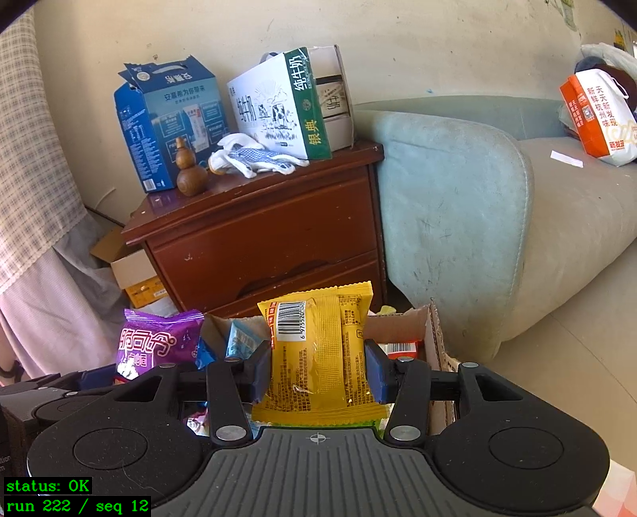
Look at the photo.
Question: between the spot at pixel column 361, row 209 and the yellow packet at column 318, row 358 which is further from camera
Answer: the spot at pixel column 361, row 209

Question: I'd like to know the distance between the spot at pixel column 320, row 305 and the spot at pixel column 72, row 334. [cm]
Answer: 67.1 centimeters

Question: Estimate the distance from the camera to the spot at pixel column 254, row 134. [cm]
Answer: 62.1 centimeters

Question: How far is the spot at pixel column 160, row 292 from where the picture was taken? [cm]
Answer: 64.3 centimeters

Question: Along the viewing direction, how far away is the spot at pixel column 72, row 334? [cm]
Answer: 49.3 centimeters

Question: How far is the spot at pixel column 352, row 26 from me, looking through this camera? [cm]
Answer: 66.5 centimeters

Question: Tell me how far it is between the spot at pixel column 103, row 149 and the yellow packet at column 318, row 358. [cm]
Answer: 90.6 centimeters

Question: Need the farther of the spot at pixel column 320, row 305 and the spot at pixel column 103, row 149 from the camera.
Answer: the spot at pixel column 103, row 149

